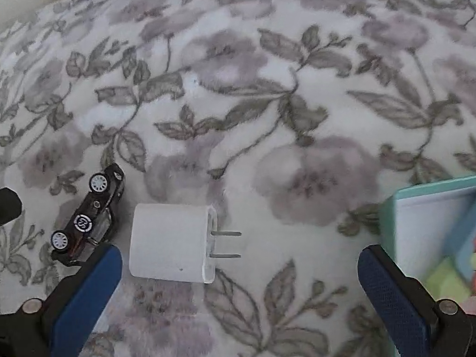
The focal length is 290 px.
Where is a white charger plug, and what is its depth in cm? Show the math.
Location: (176, 242)
Opposite edges: (182, 281), (188, 205)
Size in pixels = sqrt((188 - 182)**2 + (281 - 205)**2) = 76 px
True size ~ 3.9 cm
Distance from the camera = focal length * true size / size in pixels = 290 * 3.9 / 76 = 14.9 cm
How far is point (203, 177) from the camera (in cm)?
17.6
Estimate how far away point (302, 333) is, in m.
0.130
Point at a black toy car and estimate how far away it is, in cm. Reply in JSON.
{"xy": [94, 221], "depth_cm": 14.6}
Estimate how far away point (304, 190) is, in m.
0.162
